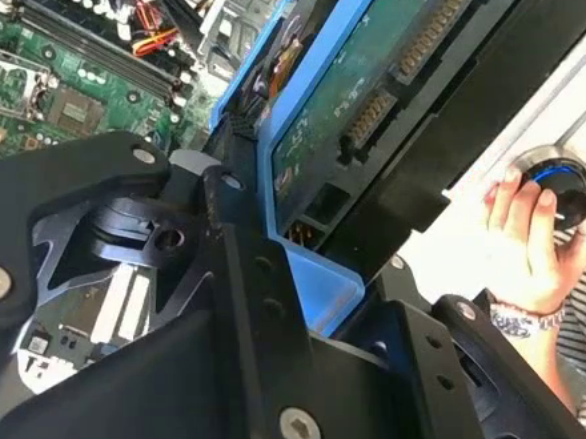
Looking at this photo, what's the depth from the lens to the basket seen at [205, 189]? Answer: not visible
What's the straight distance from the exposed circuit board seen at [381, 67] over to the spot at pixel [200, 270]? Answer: 5.1 centimetres
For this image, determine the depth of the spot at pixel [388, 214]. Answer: 11.1 centimetres
